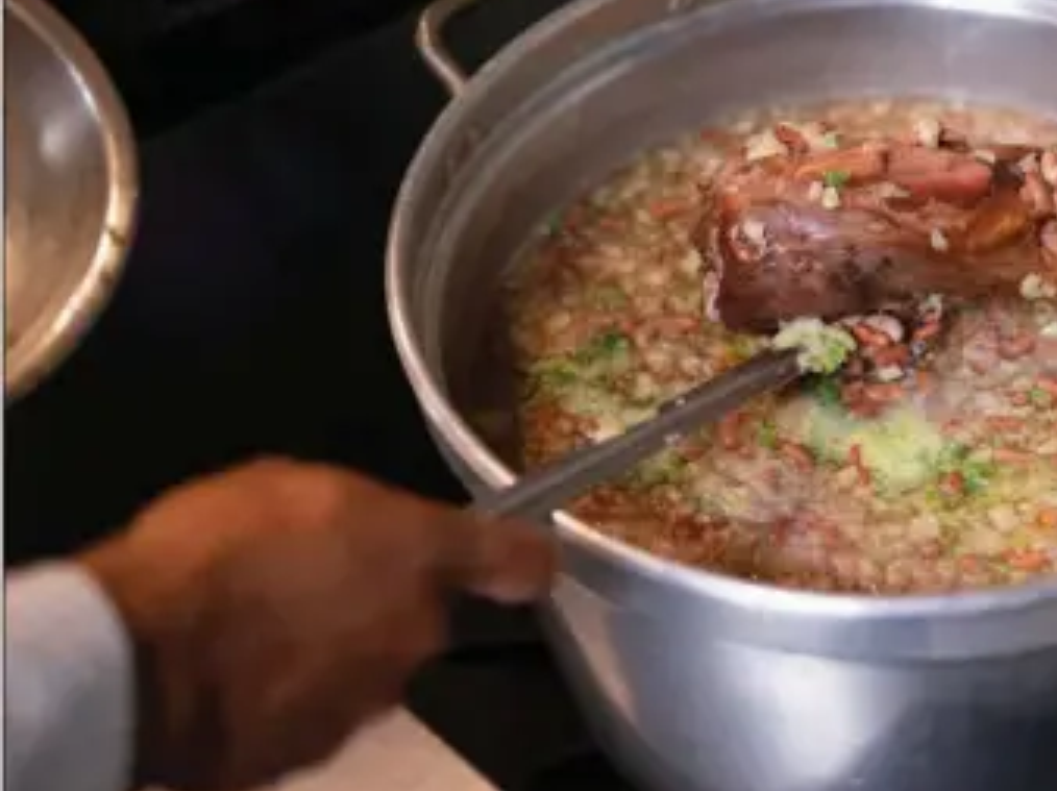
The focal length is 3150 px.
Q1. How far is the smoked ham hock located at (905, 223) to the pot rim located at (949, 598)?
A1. 20 cm

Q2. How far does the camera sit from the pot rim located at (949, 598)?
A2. 100 cm

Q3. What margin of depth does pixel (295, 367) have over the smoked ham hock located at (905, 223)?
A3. 26 cm

